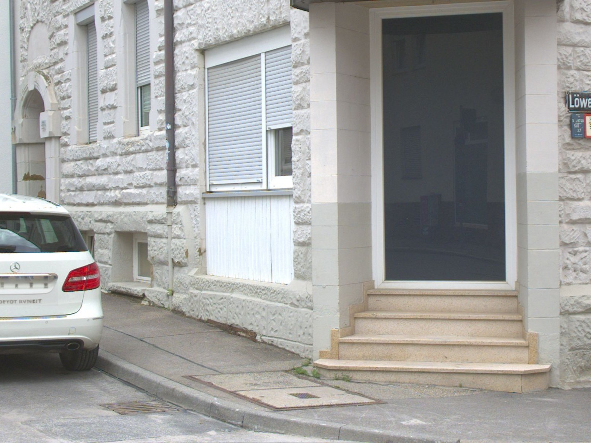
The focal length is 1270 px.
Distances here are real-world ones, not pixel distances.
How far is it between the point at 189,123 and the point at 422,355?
4.93 m

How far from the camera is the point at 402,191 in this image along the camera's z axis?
11.0 meters

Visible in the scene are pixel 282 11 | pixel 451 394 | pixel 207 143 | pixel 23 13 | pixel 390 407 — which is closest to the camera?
pixel 390 407

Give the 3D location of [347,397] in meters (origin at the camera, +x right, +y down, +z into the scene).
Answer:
(0.39, 1.33, 9.65)

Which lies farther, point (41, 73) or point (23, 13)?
point (23, 13)

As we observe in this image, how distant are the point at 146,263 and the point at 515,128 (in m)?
6.93

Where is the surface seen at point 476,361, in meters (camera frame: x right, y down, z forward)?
(1.45, 1.12, 10.17)

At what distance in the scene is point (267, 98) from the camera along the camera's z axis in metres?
12.4

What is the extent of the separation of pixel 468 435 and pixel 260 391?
197 cm

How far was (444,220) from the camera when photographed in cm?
1089

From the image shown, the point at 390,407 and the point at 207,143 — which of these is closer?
the point at 390,407

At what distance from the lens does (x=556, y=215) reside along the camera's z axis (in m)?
10.0

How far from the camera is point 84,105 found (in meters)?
18.1

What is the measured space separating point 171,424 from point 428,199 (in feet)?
10.6

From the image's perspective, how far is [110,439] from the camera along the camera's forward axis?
8.39 meters

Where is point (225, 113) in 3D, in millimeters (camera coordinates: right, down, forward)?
(-749, -1139, 13462)

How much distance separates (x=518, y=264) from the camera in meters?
10.6

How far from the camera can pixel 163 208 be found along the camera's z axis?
15.0 metres

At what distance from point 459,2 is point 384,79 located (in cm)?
115

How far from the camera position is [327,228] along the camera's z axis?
10.6 metres

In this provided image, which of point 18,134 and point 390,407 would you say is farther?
point 18,134

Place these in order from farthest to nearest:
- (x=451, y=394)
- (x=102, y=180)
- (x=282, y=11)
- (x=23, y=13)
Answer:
(x=23, y=13) > (x=102, y=180) > (x=282, y=11) > (x=451, y=394)

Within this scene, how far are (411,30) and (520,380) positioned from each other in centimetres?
319
